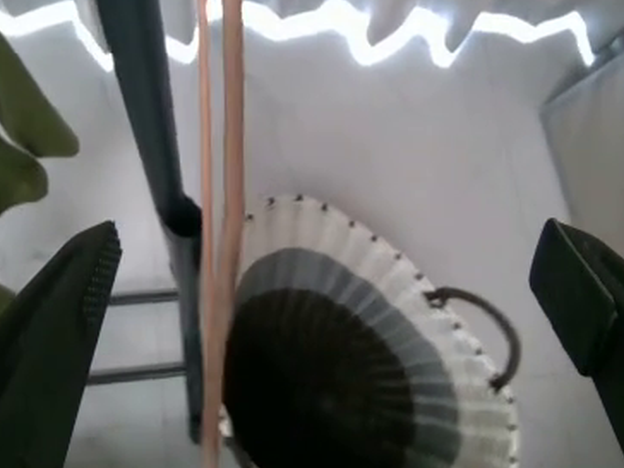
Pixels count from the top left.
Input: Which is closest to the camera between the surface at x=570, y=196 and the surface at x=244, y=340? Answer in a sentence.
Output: In the depth comparison of the surface at x=570, y=196 and the surface at x=244, y=340, the closer one is the surface at x=244, y=340.
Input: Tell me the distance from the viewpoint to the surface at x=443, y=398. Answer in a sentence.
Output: The distance between the lens and the surface at x=443, y=398 is 863 millimeters.
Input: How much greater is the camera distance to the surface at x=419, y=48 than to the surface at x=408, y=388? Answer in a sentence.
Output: The depth gap between the surface at x=408, y=388 and the farther surface at x=419, y=48 is 379 millimeters.
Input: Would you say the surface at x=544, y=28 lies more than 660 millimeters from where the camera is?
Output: Yes
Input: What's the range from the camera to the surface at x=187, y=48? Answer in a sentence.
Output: In camera coordinates, the surface at x=187, y=48 has a depth of 1169 millimeters.
